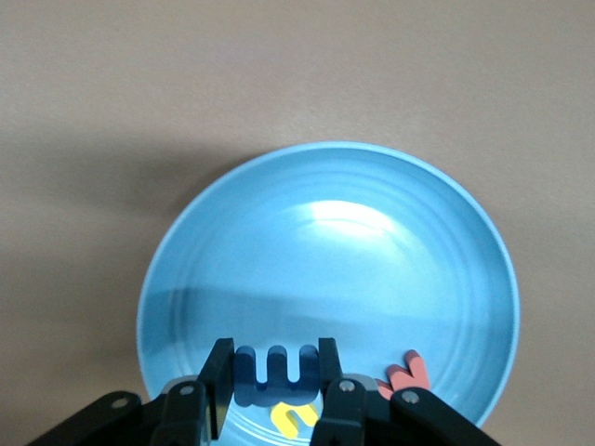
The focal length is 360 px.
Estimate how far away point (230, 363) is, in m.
0.148
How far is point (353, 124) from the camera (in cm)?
19.5
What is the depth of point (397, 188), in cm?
19.2
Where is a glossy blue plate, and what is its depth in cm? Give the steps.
Position in the image: (350, 242)
Endpoints: (153, 261), (517, 291)
Size in pixels = sqrt((517 - 153)^2 + (291 - 261)^2) = 365 px
True size ≈ 18.5 cm
Depth = focal length * true size / size in pixels = 360 * 18.5 / 365 = 18.2 cm
